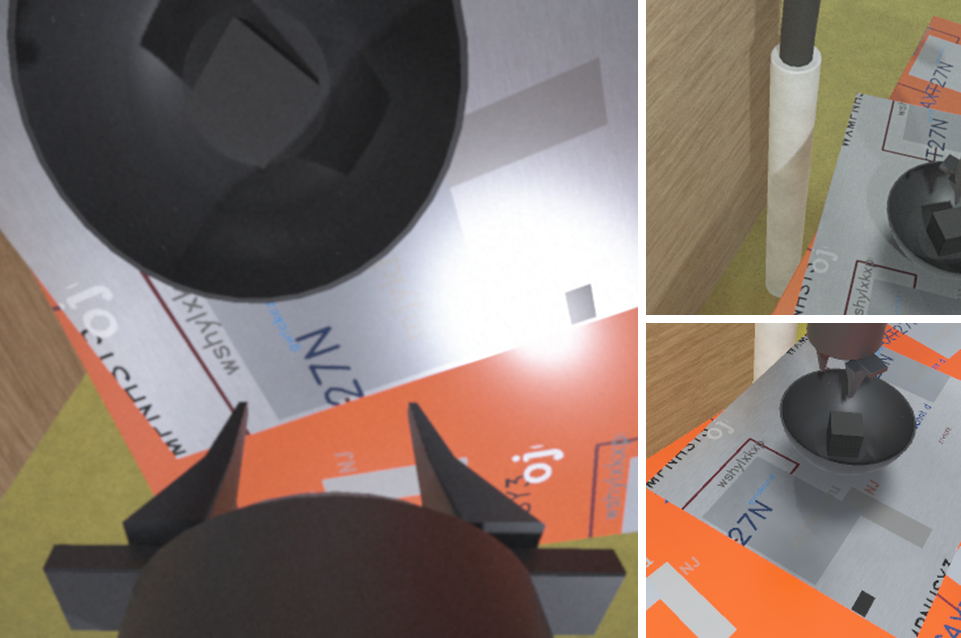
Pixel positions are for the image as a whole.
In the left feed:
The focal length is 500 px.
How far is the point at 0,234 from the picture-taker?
791 millimetres

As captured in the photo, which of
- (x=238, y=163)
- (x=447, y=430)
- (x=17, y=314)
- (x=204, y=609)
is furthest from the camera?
(x=17, y=314)

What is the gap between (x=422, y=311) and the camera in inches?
13.38

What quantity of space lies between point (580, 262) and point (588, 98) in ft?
0.326

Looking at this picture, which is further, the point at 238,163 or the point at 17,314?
the point at 17,314

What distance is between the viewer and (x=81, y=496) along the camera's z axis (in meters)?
1.580

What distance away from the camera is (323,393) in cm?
37.4

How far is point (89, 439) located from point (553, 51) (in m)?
1.519

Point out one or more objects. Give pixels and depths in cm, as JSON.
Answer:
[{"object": "bowl", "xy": [202, 189], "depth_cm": 28.4}]

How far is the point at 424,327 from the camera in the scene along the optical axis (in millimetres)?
346

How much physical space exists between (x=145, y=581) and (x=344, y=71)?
253 millimetres

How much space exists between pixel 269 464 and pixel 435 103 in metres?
0.297

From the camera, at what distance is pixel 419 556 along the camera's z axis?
70mm

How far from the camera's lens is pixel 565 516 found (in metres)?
0.442

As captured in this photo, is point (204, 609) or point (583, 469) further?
point (583, 469)

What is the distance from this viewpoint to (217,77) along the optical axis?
0.224 metres

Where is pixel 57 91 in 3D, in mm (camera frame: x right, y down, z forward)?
(-118, -103, 226)

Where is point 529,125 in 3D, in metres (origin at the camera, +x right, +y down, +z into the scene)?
(0.118, -0.108, 0.282)
